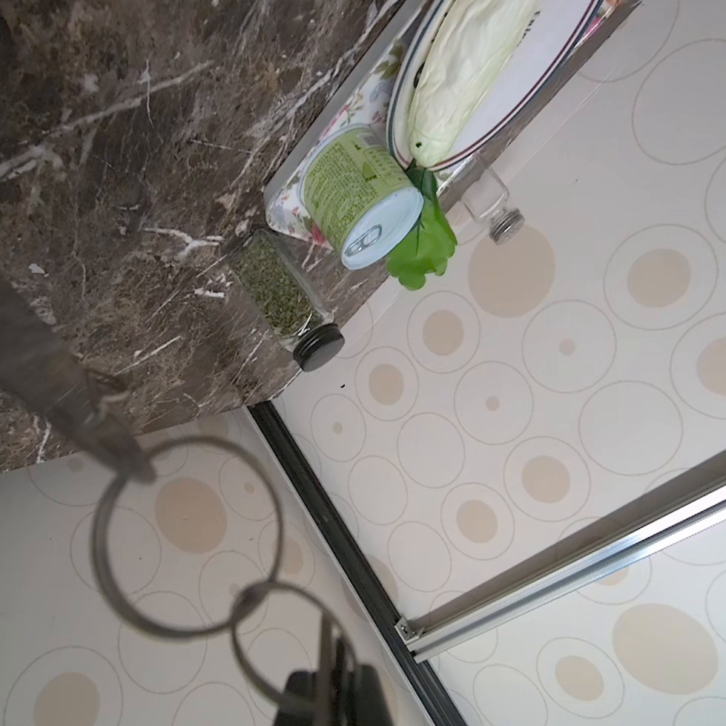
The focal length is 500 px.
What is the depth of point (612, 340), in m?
0.570
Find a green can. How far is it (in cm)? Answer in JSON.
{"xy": [360, 196], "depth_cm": 34.5}
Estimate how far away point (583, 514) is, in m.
0.617
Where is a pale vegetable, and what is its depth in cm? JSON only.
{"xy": [498, 1], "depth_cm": 28.3}
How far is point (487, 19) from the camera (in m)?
0.289
